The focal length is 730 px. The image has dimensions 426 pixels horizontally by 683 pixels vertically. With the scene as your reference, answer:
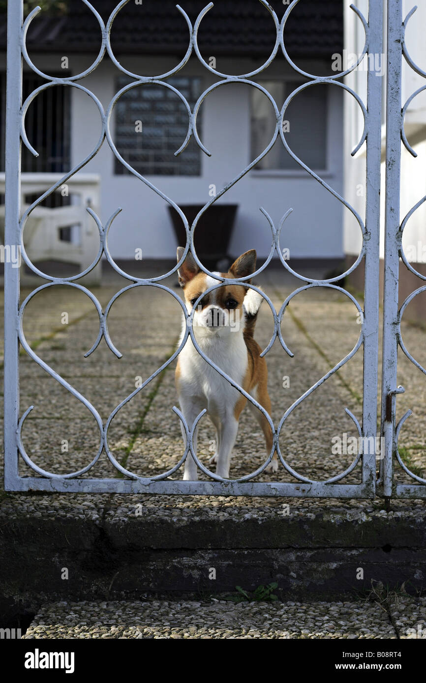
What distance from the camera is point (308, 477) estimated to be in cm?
247

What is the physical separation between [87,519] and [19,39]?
1.43 meters

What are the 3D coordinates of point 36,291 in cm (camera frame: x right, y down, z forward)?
(-53, -15, 219)

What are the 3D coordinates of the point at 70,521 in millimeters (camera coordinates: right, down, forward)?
(-422, 531, 2145)

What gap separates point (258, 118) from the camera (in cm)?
1214

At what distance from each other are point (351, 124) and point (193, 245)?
5990 mm

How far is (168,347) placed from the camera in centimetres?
529

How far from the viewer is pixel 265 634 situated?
192 cm

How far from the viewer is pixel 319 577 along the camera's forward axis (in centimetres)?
216

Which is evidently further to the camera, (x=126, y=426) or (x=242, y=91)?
(x=242, y=91)

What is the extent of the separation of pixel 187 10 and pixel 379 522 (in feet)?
36.7

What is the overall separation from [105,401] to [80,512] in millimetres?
1564

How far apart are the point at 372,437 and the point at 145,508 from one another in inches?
28.0

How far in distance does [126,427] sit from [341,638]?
1582 mm

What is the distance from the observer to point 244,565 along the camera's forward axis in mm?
2162

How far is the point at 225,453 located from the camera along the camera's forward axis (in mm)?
2391

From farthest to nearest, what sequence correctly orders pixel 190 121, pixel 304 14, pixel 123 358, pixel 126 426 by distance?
pixel 304 14 → pixel 123 358 → pixel 126 426 → pixel 190 121

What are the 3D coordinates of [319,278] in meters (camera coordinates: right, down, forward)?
(1.51, -0.89, 10.32)

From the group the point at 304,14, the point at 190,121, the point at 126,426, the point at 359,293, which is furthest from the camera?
the point at 304,14

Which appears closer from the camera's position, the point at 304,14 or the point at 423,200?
the point at 423,200

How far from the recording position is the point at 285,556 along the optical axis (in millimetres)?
2160

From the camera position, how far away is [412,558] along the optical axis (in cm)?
215

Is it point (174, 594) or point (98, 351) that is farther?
point (98, 351)
